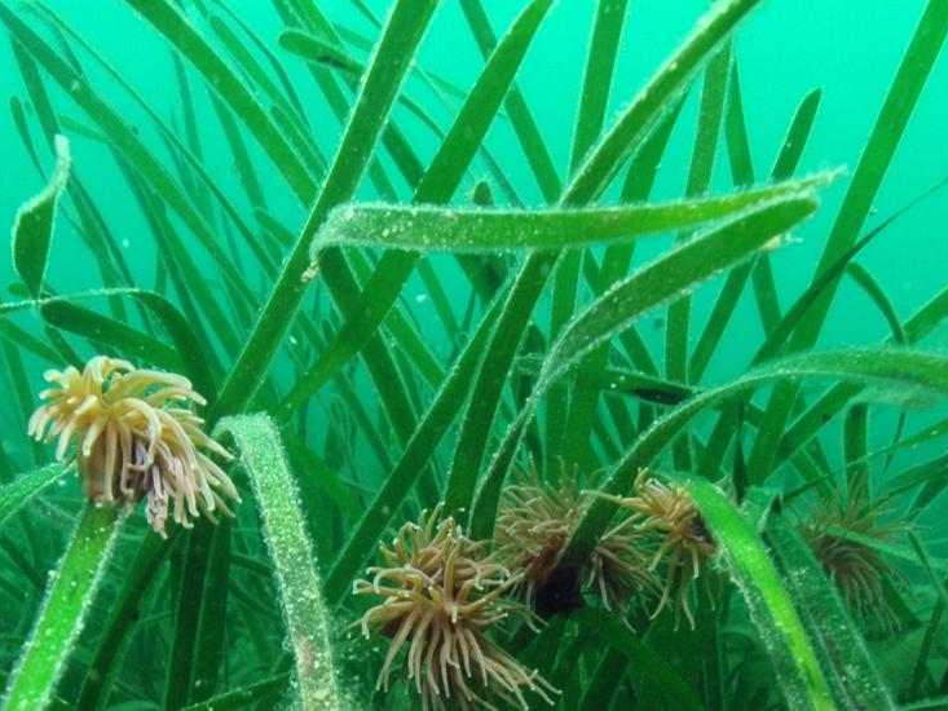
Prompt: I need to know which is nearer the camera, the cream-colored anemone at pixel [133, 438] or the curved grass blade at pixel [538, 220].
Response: the curved grass blade

